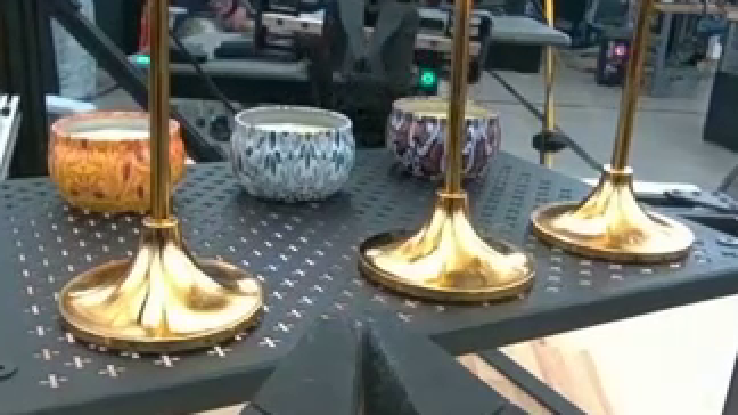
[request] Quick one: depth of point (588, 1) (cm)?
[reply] In this image, the depth of point (588, 1) is roughly 618.0 cm.
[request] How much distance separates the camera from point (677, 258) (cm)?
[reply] Along the camera's viewing axis, point (677, 258) is 31.5 cm out.
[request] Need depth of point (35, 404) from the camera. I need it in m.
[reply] Looking through the camera, point (35, 404) is about 0.182 m away.
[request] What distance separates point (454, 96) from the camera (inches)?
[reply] The camera sees point (454, 96) at a depth of 10.8 in.
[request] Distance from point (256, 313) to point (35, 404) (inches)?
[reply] From point (35, 404) to point (256, 313) it is 2.9 in.
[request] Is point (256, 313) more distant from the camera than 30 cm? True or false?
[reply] False
